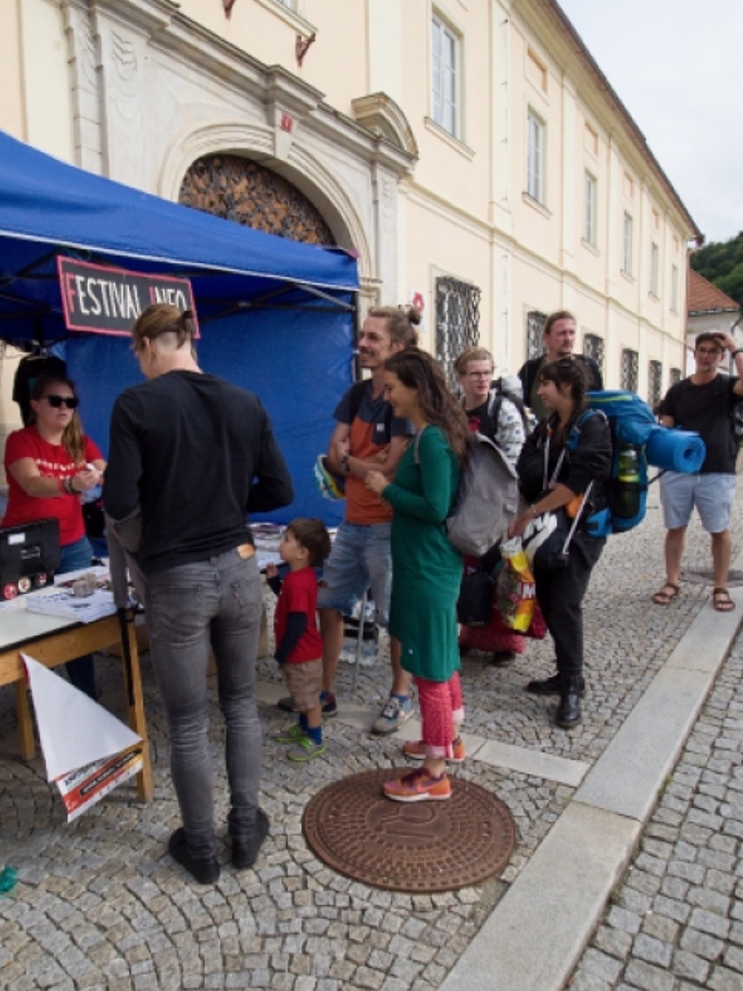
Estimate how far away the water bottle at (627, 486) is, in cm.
338.7
